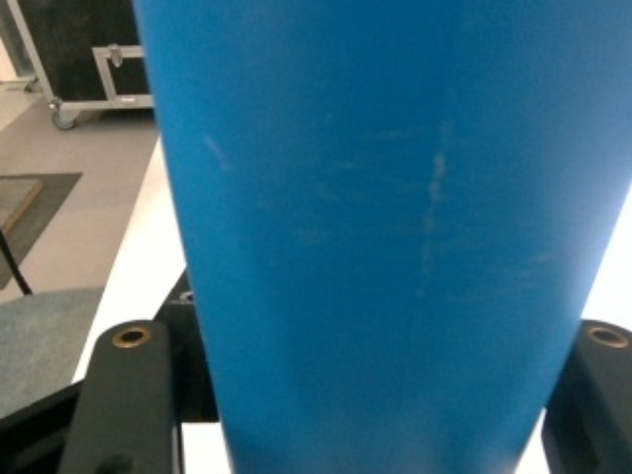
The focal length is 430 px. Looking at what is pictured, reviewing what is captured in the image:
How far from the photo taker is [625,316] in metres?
0.220

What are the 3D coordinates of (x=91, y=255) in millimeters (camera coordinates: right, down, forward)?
(-648, 54, 1215)

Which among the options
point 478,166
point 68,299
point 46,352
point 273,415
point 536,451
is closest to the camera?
point 478,166

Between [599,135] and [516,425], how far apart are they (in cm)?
4.5

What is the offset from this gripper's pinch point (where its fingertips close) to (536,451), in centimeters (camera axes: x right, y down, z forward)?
(8.1, 7.8, 5.7)

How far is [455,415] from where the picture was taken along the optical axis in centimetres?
5.8

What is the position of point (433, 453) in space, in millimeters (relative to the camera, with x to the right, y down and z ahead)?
(17, 31, 62)

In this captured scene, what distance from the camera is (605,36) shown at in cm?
3.4

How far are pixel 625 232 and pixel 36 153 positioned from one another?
1.979 meters

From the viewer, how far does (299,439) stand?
0.061 m

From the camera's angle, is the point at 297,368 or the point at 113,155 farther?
the point at 113,155

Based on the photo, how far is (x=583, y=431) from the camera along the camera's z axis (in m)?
0.066

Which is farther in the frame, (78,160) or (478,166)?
(78,160)

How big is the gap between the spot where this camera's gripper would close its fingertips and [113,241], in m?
1.307

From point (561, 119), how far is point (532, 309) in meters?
0.022

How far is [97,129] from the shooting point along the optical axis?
1872mm

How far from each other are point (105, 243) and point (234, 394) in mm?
1345

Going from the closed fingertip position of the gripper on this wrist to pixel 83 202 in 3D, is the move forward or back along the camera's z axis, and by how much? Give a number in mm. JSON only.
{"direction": "forward", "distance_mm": 1313}

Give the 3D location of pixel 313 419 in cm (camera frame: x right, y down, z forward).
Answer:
(0.0, 2.5, 5.8)

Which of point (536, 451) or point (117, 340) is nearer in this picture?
point (117, 340)

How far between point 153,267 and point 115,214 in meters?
1.260

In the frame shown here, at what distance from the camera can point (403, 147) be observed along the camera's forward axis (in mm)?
37

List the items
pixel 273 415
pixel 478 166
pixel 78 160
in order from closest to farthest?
pixel 478 166
pixel 273 415
pixel 78 160

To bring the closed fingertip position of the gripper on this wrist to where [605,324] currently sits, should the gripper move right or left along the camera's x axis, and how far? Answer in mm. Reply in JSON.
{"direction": "right", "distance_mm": 47}

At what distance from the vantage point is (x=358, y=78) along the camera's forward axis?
0.034 m

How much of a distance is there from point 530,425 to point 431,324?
0.034 meters

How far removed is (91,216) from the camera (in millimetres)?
1366
